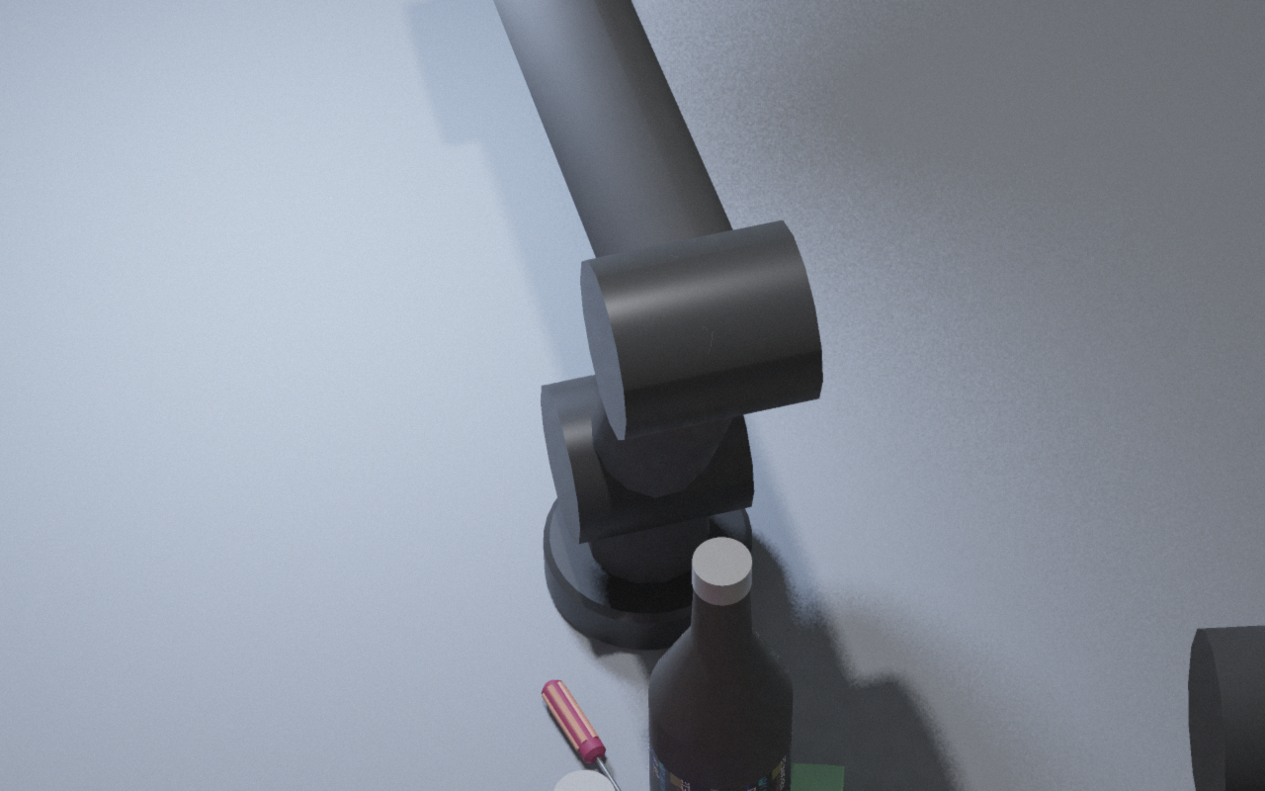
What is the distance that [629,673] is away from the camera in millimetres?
2271

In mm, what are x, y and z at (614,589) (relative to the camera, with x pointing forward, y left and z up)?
(2265, 11, -113)

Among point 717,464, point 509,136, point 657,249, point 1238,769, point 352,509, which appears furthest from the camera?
point 509,136

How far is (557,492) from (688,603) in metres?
0.10

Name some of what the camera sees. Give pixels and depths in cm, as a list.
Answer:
- bottle (720, 689): 199.6 cm

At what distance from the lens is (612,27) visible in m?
2.10

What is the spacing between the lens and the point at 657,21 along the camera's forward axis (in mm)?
2600

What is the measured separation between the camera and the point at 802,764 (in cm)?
221.1

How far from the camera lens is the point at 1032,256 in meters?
2.47

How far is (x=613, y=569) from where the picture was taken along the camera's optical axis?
89.25 inches

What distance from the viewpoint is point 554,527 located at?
7.526ft

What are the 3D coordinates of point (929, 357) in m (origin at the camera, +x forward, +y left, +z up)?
(2.417, -0.185, 0.024)

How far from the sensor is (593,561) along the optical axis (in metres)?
2.28

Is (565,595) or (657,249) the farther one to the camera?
(565,595)

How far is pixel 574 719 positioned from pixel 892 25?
602 mm

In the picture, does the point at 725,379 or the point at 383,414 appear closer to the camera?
the point at 725,379

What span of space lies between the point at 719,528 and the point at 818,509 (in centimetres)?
8.0

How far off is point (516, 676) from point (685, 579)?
0.373ft
